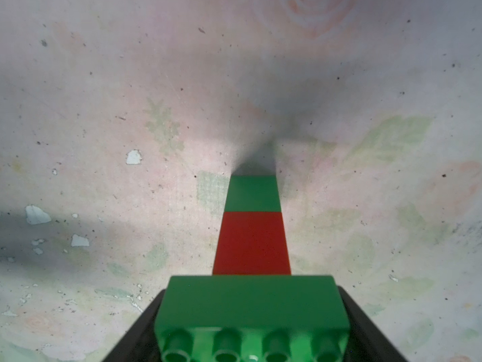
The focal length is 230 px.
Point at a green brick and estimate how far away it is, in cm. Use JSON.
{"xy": [253, 192], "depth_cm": 14.2}
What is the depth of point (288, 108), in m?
0.14
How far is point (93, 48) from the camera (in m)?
0.13
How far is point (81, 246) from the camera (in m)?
0.19
